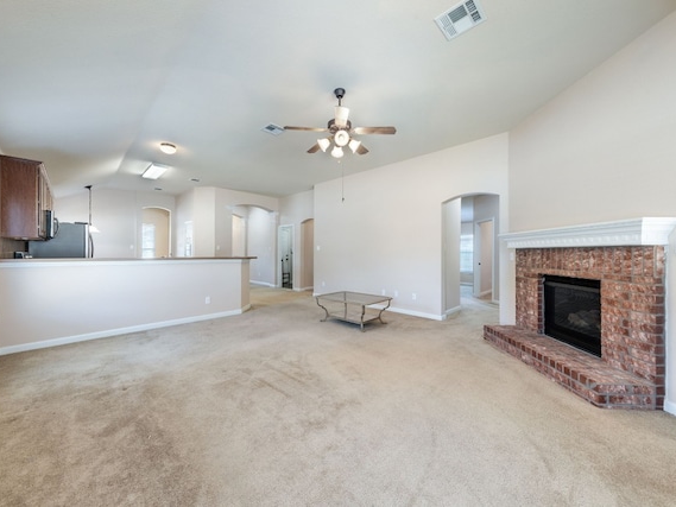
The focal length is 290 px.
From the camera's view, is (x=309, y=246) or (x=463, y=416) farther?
(x=309, y=246)

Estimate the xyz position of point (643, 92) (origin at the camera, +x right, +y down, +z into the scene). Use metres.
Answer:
(2.49, -1.32, 2.49)

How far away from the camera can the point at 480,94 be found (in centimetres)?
323

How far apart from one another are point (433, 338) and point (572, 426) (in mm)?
1988

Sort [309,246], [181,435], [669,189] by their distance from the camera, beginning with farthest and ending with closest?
[309,246] > [669,189] > [181,435]

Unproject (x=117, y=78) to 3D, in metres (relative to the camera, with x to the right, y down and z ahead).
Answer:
(-1.90, -1.50, 2.41)

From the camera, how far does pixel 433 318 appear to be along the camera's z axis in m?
5.12

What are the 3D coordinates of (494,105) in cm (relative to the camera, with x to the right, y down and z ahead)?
(183, -174, 349)

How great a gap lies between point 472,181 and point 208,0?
13.5ft

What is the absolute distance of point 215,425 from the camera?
6.48ft

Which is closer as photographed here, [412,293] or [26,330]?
[26,330]

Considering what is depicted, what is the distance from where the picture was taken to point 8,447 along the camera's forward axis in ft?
5.56

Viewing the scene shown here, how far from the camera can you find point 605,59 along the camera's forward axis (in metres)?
2.77

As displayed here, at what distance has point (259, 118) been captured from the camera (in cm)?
358

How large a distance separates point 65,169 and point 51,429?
4.55 meters

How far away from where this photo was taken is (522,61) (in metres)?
2.71

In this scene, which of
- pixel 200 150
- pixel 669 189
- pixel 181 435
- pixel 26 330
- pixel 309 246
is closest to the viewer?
pixel 181 435

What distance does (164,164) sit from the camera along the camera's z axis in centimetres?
544

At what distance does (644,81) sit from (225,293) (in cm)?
573

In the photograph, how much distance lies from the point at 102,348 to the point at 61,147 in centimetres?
261

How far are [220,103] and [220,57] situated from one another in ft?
2.74

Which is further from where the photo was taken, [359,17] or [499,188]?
[499,188]

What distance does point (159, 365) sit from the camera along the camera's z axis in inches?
118
